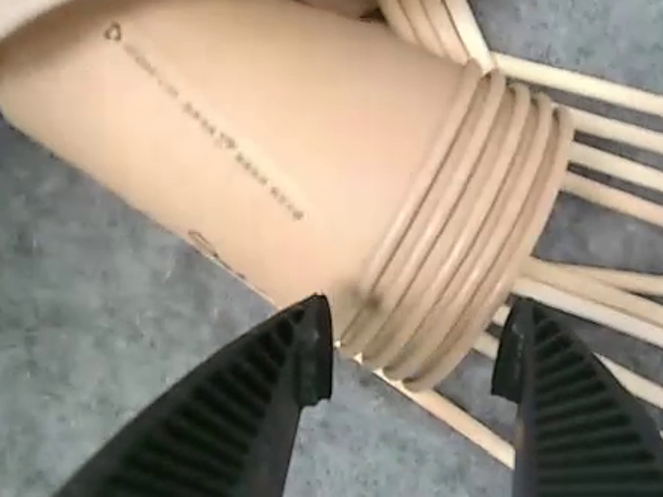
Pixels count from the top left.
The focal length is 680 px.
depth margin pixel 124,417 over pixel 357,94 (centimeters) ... 4.7
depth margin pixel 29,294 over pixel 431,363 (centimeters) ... 2.9
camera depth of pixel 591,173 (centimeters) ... 21.1
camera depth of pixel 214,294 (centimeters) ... 20.3
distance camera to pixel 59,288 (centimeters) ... 19.8
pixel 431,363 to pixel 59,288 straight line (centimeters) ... 10.7
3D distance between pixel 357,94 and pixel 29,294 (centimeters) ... 11.1
